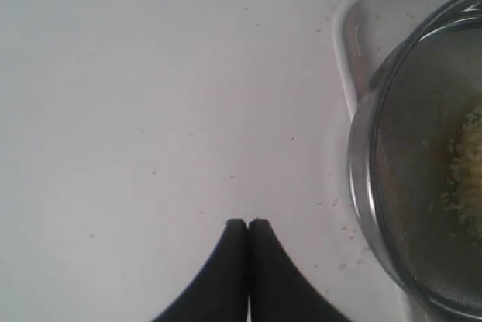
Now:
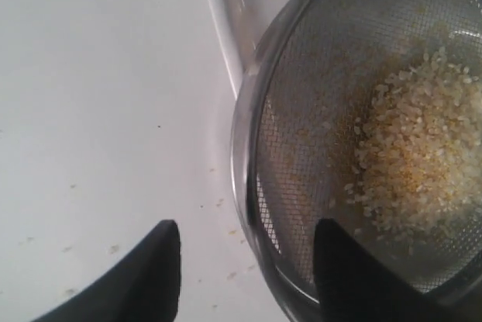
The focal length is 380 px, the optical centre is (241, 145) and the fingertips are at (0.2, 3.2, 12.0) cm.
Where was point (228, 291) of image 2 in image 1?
[340, 279]
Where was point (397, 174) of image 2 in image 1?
out of view
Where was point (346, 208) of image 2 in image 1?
[442, 214]
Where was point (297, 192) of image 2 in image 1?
[397, 198]
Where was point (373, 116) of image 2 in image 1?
[464, 138]
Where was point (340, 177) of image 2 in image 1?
[436, 186]
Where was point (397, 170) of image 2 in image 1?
out of view
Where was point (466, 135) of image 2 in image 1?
out of view
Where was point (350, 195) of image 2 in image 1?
[446, 203]
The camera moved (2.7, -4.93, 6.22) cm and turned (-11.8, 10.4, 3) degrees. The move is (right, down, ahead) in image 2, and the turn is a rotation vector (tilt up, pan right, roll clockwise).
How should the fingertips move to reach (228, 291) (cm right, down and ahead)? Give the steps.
Same point in image 1: (340, 279)
Lens distortion: small
With the camera's turn undone = (340, 279) rotated by (11.8, -10.4, -3) degrees = (270, 190)
Disparity in y = 190 - 291 = -101 px
Pixels from centre = 190 - 145 = 45 px
Depth = (focal length * move down - pixels from centre * move ahead) / disparity = (380 * (-4.93) - 45 * 6.22) / (-101) = (-1873.4 - 279.9) / (-101) = -2153.3 / (-101) = 21.3 cm
Right of the camera = (x - centre x) * depth / focal length = (228 - 241) * 21.3 / 380 = -0.7 cm
Down from the camera = (y - centre y) * depth / focal length = (291 - 145) * 21.3 / 380 = 8.2 cm
Offset = (right, down, depth) - fingertips = (-0.7, 8.2, 21.3) - (0.2, 3.2, 12.0) = (-0.9, 5.0, 9.3) cm
Would the fingertips close on that exact spot? no
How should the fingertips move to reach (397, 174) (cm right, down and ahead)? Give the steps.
Same point in image 1: out of view, so can't triangulate
Estimated depth ≈ 20.1 cm
Right of the camera = (x - centre x) * depth / focal length = (397 - 241) * 20.1 / 380 = 8.3 cm
Down from the camera = (y - centre y) * depth / focal length = (174 - 145) * 20.1 / 380 = 1.5 cm
Offset = (right, down, depth) - fingertips = (8.3, 1.5, 20.1) - (0.2, 3.2, 12.0) = (8.1, -1.7, 8.1) cm
Would the fingertips close on that exact spot? no
